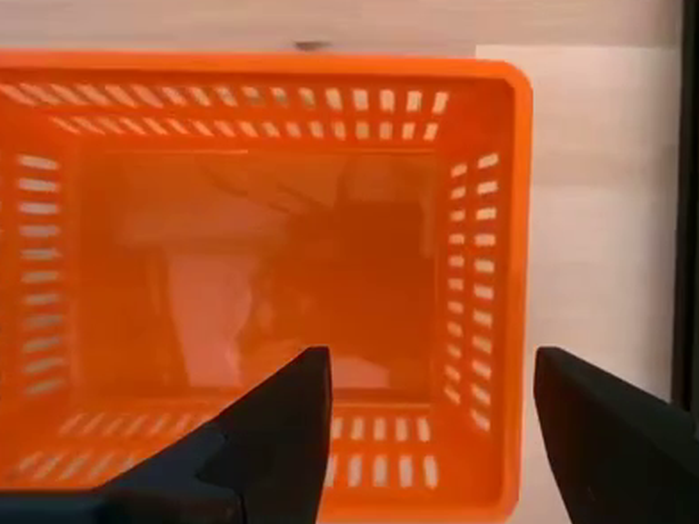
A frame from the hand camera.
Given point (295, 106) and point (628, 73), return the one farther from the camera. The more distant is point (628, 73).
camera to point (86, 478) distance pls Depth: 16.1cm.
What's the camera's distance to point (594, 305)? Estimated at 19.5cm.
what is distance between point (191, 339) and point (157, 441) Looks like 3.5cm.
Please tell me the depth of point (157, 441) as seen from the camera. The depth is 17.8cm.
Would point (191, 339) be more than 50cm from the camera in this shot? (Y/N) N.
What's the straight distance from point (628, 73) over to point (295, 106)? Best guess: 11.7cm.
